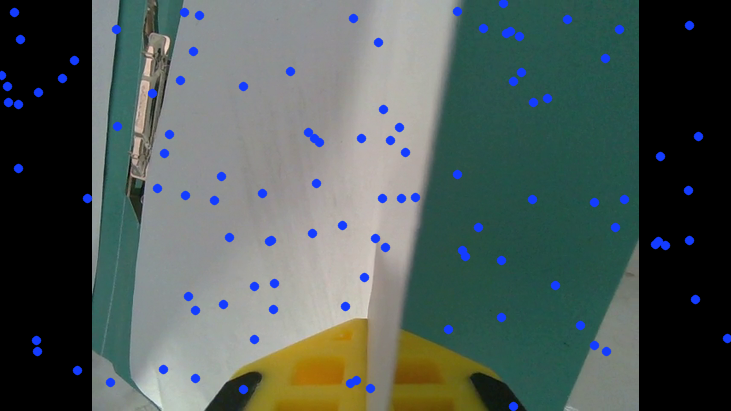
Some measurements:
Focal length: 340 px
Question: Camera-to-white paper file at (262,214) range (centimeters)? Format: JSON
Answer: {"answer_cm": 16.3}

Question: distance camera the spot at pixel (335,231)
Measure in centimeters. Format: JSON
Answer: {"answer_cm": 14.8}

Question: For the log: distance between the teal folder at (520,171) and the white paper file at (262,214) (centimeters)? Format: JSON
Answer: {"answer_cm": 11.4}

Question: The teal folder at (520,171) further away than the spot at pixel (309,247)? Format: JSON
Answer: {"answer": false}

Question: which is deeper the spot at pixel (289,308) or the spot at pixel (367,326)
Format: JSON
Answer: {"answer": "spot at pixel (289,308)"}

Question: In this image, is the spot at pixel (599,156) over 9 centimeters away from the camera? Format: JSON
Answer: {"answer": true}

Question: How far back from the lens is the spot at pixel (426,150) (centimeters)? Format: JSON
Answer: {"answer_cm": 13.0}

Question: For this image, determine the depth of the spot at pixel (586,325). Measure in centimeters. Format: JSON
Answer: {"answer_cm": 11.5}

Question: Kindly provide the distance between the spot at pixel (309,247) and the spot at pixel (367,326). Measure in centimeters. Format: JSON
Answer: {"answer_cm": 7.4}

